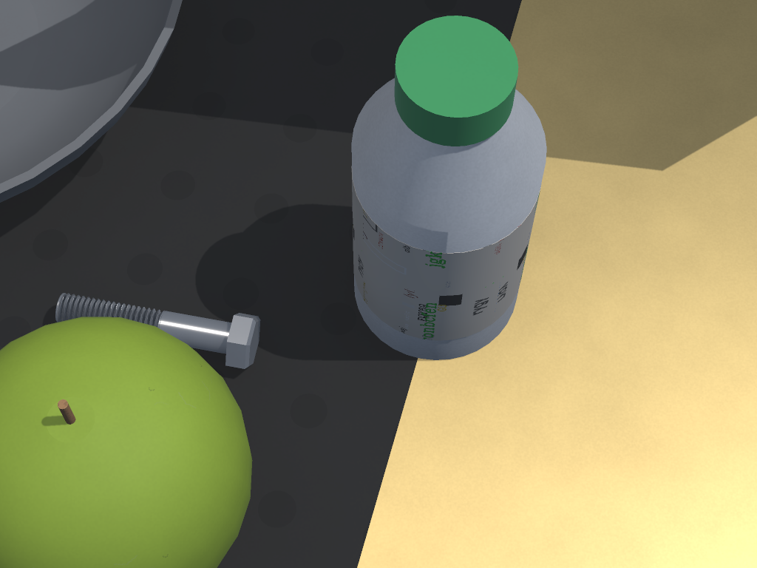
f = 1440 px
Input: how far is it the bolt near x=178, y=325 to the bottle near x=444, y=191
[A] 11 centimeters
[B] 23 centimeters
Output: A
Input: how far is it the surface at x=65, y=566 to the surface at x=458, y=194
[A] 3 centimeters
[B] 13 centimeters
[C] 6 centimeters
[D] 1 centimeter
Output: B
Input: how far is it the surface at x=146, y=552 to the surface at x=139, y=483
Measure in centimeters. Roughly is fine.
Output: 2 centimeters.
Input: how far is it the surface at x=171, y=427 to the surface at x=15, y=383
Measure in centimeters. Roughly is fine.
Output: 4 centimeters.
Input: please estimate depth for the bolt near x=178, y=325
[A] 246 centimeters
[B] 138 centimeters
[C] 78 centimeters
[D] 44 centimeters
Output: D
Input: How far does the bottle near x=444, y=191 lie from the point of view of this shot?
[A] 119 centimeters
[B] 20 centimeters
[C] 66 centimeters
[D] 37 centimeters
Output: D
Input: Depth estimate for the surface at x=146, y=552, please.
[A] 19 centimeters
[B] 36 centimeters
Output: B
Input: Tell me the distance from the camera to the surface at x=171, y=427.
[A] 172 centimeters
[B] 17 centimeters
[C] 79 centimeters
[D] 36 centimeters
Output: D
